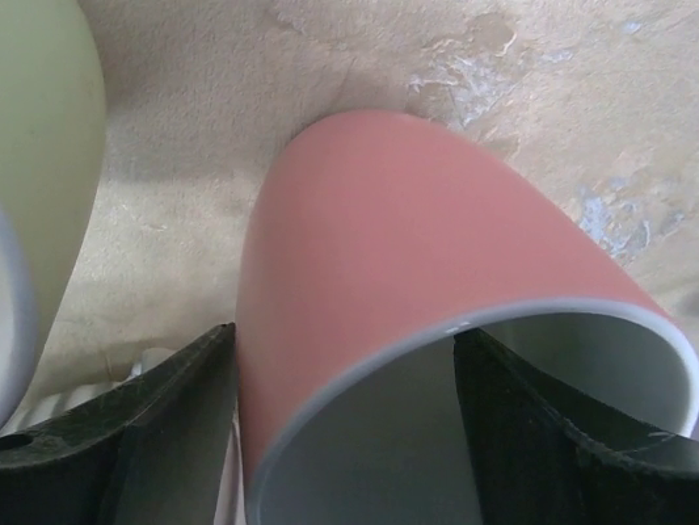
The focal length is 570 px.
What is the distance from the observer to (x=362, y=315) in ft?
0.302

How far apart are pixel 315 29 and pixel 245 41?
0.019m

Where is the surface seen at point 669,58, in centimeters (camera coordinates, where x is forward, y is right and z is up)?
(17.5, 9.9, 6.3)

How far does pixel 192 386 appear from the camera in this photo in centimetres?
10.2

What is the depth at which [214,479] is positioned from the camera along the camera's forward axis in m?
0.121

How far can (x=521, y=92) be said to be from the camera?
0.173m

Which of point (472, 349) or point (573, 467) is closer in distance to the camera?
point (573, 467)

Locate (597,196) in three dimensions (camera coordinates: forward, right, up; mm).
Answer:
(199, 87, 23)

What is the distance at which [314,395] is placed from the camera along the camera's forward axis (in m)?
0.088

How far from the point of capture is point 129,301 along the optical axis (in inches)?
7.39

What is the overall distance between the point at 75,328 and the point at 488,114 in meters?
0.151

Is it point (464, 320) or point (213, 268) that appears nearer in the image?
point (464, 320)

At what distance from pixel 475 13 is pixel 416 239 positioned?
0.088 meters

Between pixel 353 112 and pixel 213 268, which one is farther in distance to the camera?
pixel 213 268

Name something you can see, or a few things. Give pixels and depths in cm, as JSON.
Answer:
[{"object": "pink mug", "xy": [399, 234], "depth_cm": 10.4}]

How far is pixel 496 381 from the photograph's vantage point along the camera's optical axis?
103 millimetres

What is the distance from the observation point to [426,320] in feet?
0.284

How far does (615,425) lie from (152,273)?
14.5cm
